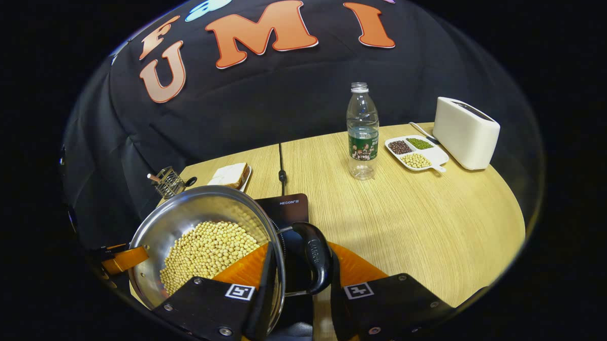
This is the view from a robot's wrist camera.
How far apart, point to point, are the steel pot at column 184, row 211 and the plate at column 246, row 180?

approx. 0.202 m

How far apart, point to point, are the black induction cooktop at column 288, row 206 and point column 334, row 114?

approx. 0.462 m

What's the depth to the black induction cooktop at column 288, row 206?

approx. 0.258 m

What's the depth of the steel pot at column 184, row 211 in this frame?

approx. 0.210 m

Is the camera closer to the plate at column 246, row 180 than to point column 322, row 218? Write 1 for yes and 0 for no.

0

Does point column 293, row 258 or point column 325, row 139 sit farther from the camera?

point column 325, row 139

What depth would a depth sensor at the camera report for point column 334, row 114?

approx. 0.575 m

